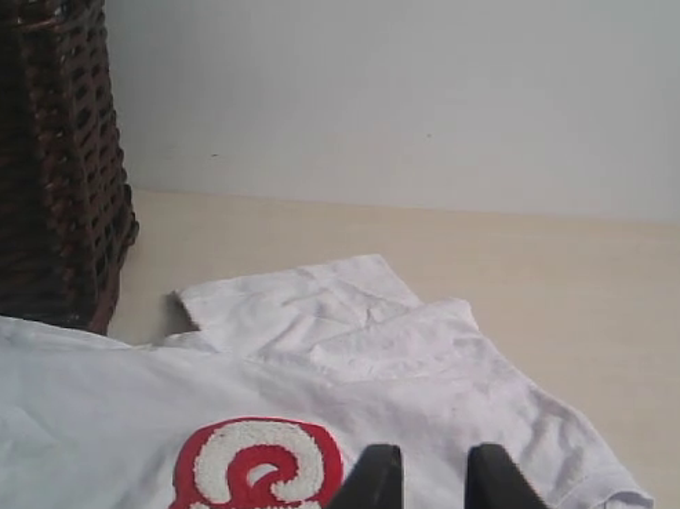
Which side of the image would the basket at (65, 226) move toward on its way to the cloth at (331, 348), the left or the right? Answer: Right.
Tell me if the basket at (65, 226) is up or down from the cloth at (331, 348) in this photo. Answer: Up.
